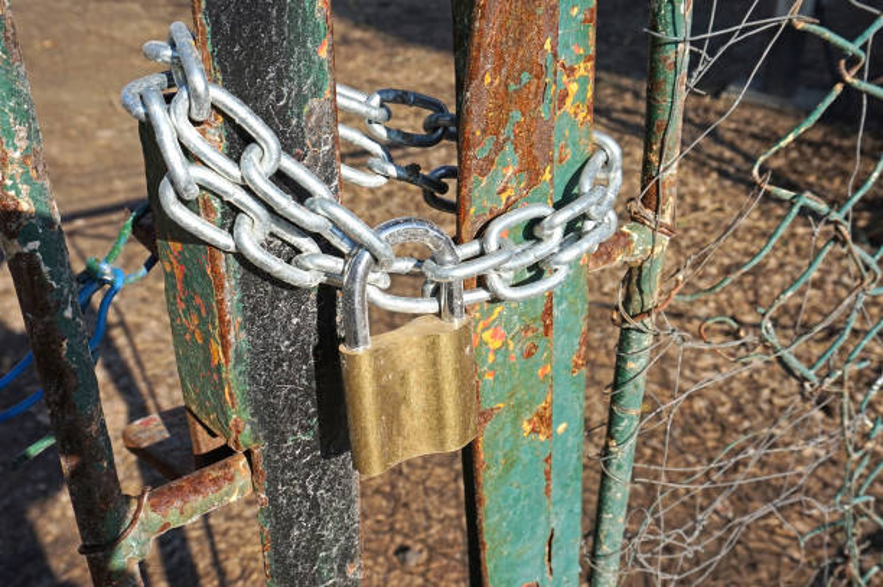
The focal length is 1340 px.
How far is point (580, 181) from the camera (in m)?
0.544
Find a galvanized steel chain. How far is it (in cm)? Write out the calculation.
Position in the image: (329, 214)
Edges: (126, 106), (589, 253)
Apparent size = √((589 − 126)² + (253 − 106)²) = 486 px
Physical size ≈ 17.3 cm
Depth = focal length × physical size ÷ apparent size = 1340 × 17.3 ÷ 486 = 47.7 cm
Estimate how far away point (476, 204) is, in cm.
52.2
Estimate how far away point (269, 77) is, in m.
0.470
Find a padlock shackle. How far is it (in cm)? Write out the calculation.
Position in the image: (367, 264)
Edges: (344, 318), (449, 237)
Apparent size = √((449 − 344)² + (318 − 237)²) = 133 px
Physical size ≈ 4.9 cm
Depth = focal length × physical size ÷ apparent size = 1340 × 4.9 ÷ 133 = 49.4 cm
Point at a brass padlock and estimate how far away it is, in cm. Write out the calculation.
Position in the image: (407, 365)
Edges: (401, 460), (407, 218)
Apparent size = √((407 − 401)² + (460 − 218)²) = 242 px
Physical size ≈ 9.3 cm
Depth = focal length × physical size ÷ apparent size = 1340 × 9.3 ÷ 242 = 51.5 cm
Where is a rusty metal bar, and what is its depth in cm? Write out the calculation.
Position in the image: (181, 505)
Edges: (113, 550), (247, 462)
Apparent size = √((247 − 113)² + (550 − 462)²) = 160 px
Physical size ≈ 6.2 cm
Depth = focal length × physical size ÷ apparent size = 1340 × 6.2 ÷ 160 = 51.9 cm
